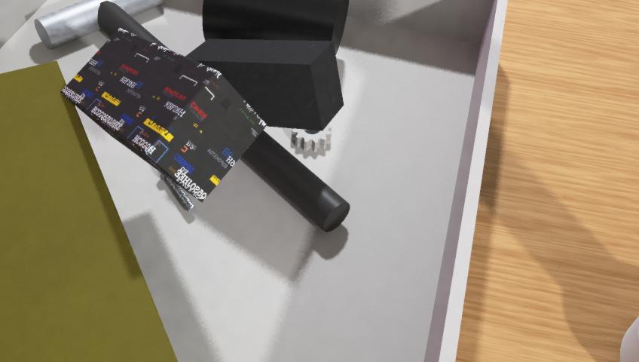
Query: What's the camera's distance to the bolt seen at (179,193)? Answer in a sentence.
Result: The camera is 0.468 metres from the bolt seen at (179,193).
Query: depth of the box seen at (166,110)
Tell me briefly.
Result: Looks like 0.341 metres.
Query: Give the depth of the block seen at (279,78) relative to the camera. Answer in a sentence.
Result: That's 0.435 metres.
Query: Estimate the real-world distance between the block seen at (279,78) and the box seen at (166,110). Answer in a sentence.
Result: The distance is about 0.111 metres.
Query: How much further from the camera does the point at (264,136) appear to be than the point at (191,102)? Answer in a sentence.
Result: It's 0.150 metres deeper.
Query: Estimate the distance from the camera to the point at (580,219). Answer in a sentence.
Result: Its depth is about 0.492 metres.
Query: Tell me the distance between the camera and the point at (181,284). Answer in a sentence.
Result: It's roughly 0.429 metres from the lens.
Query: What is the depth value of the point at (410,221)? Answer in a sentence.
Result: The camera is 0.476 metres from the point at (410,221).
